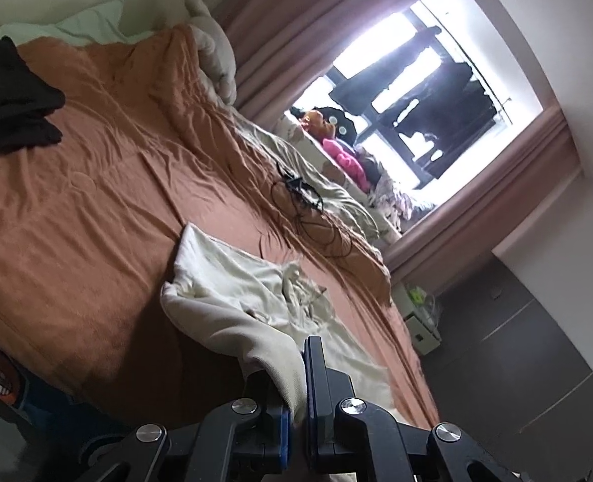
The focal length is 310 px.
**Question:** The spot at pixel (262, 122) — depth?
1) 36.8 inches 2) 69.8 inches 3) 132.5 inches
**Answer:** 2

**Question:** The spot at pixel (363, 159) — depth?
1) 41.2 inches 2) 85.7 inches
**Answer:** 2

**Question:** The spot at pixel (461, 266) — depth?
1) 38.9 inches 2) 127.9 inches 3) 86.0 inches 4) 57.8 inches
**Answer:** 3

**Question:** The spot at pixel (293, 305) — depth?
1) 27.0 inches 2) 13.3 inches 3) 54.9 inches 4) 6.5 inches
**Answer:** 1

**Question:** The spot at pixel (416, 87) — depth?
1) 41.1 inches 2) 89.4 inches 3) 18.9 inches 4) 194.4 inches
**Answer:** 2

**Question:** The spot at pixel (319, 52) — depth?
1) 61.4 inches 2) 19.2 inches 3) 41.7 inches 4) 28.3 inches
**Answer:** 1

